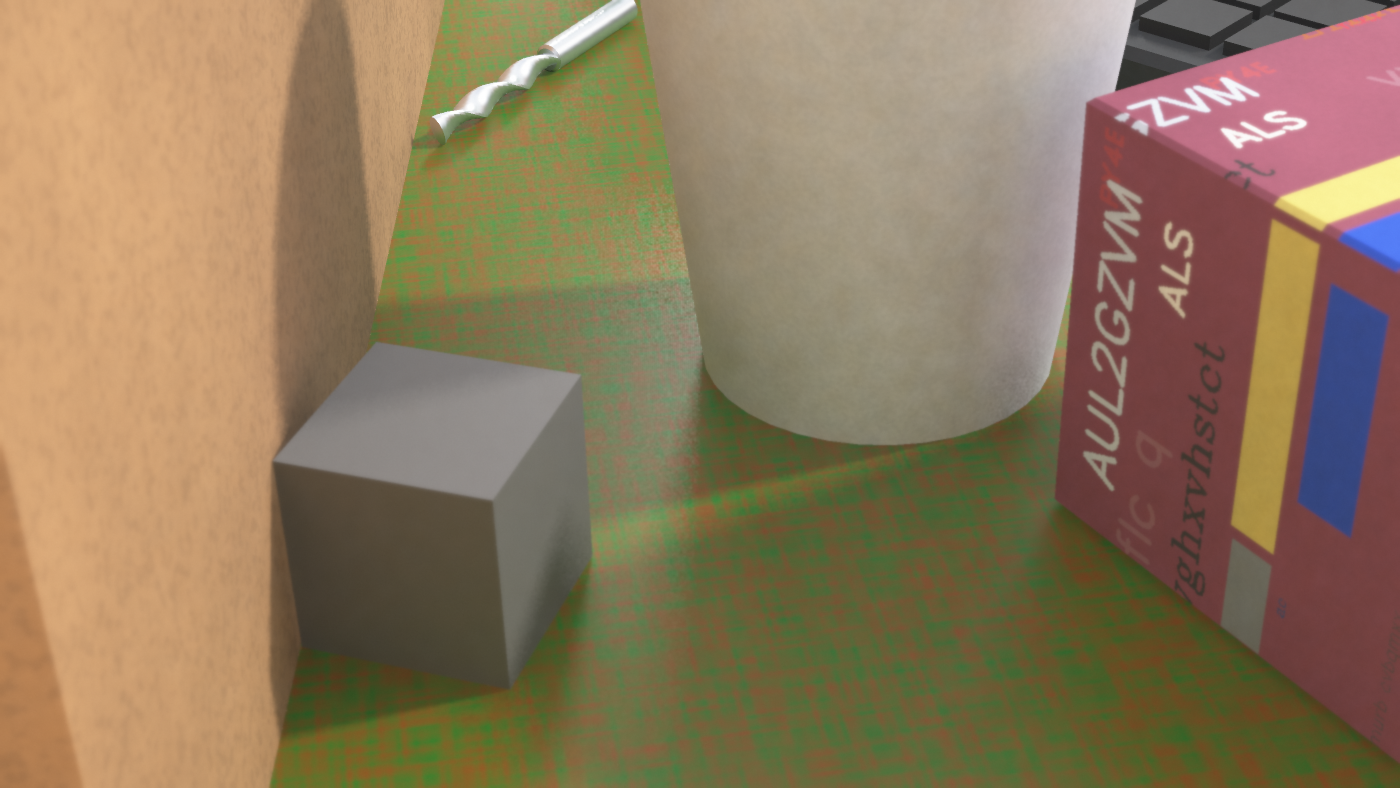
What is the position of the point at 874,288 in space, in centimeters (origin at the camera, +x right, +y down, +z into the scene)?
(2.5, -1.5, 31.3)

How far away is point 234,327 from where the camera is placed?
25.8 cm

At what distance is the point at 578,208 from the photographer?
0.401m

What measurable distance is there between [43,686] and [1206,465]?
15.9 centimetres

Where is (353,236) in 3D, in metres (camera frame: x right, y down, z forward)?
(-0.056, -0.025, 0.349)

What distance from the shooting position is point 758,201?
311 mm

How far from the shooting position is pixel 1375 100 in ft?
0.920

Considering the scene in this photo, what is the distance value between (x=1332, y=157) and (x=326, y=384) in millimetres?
147

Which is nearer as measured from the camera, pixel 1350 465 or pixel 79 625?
pixel 79 625

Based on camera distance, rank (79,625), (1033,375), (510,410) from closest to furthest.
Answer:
(79,625) → (510,410) → (1033,375)

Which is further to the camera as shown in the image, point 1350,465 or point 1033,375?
point 1033,375

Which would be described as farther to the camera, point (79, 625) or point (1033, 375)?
point (1033, 375)

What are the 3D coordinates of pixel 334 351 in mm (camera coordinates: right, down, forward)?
(-56, -6, 328)

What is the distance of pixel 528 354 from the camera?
358mm

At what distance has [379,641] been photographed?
0.948 ft

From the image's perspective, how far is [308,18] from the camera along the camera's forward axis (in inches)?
12.35

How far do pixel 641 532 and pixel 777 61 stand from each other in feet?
0.234

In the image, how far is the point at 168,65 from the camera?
9.03 inches

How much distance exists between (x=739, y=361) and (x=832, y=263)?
0.099ft

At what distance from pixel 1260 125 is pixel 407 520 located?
12.0 cm

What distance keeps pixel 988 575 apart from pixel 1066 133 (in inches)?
2.51

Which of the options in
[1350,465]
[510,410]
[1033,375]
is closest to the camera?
[1350,465]

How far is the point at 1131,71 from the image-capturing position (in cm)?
42.3
